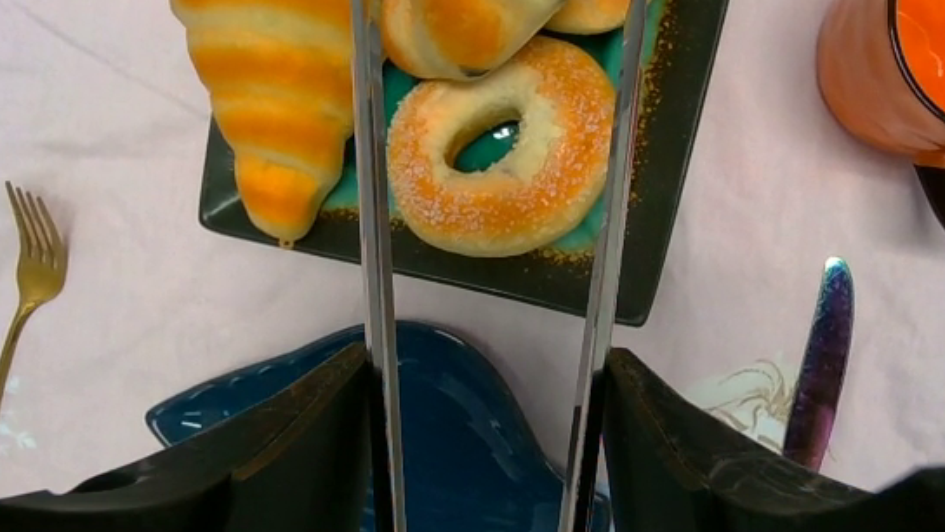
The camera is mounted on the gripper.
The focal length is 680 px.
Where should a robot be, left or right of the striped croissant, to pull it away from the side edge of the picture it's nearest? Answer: right
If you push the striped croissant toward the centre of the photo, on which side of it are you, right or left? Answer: left
